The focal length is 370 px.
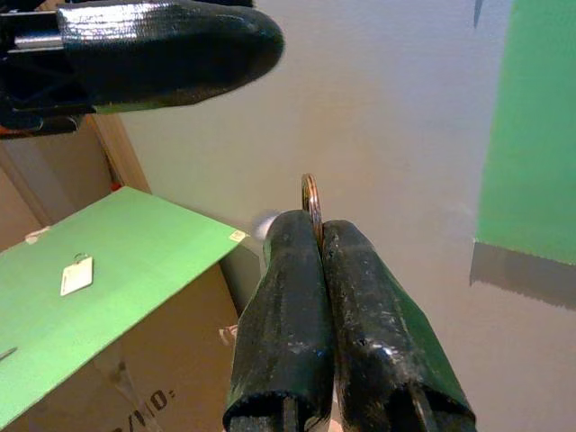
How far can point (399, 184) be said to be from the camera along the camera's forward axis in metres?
0.409

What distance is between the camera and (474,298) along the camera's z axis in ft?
1.398

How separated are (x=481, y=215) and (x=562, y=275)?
3.65 inches

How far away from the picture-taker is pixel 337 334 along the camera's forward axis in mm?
62

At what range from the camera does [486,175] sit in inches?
13.05

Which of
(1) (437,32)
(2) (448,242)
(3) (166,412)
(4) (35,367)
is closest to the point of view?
(1) (437,32)

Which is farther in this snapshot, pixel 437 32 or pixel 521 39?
pixel 437 32

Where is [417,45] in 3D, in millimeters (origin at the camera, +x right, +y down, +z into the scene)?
(115, -149, 323)

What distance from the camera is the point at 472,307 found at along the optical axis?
1.432 feet

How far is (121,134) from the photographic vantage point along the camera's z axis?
0.806 metres

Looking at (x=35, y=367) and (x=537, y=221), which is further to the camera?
(x=35, y=367)

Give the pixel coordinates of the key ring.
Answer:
[310,193]

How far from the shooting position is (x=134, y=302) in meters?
0.571

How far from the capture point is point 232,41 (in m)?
0.105

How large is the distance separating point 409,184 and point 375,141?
0.197 feet

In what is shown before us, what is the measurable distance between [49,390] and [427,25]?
0.607 metres

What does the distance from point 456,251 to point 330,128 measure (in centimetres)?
20.1

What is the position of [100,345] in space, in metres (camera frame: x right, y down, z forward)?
(-0.269, 0.191, 0.517)
